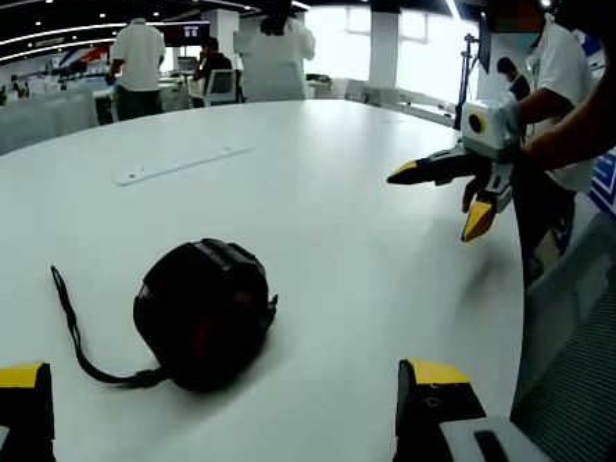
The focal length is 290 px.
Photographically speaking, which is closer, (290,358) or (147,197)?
(290,358)

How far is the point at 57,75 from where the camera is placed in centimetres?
351.2

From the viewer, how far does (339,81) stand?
5403 millimetres

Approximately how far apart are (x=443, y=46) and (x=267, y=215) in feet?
19.910

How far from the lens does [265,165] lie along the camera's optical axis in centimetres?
54.2

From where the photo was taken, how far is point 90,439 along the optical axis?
0.356 ft

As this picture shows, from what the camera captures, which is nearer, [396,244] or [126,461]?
[126,461]

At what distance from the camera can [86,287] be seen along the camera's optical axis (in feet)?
0.696

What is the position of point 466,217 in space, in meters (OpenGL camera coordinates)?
(0.287, 0.022, -0.471)

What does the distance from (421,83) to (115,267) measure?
6116 millimetres

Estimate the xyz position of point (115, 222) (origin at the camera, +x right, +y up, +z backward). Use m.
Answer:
(-0.238, 0.009, -0.312)

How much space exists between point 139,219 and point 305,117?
0.902 m

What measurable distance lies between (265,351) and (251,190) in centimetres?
28.3

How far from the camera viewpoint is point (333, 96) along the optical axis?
5292 millimetres

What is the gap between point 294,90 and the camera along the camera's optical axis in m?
1.772

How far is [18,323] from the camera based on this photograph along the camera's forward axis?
0.151 meters

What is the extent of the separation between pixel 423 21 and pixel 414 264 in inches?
248.05

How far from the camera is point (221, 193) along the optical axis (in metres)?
0.416

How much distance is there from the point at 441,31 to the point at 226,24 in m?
4.775

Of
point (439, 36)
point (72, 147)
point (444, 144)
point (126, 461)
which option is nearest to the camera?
point (126, 461)

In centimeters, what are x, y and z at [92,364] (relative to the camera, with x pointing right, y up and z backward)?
(-14.9, -10.0, -15.4)

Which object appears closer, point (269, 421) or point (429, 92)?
point (269, 421)

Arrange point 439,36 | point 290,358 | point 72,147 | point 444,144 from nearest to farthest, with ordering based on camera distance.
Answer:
point 290,358, point 72,147, point 444,144, point 439,36
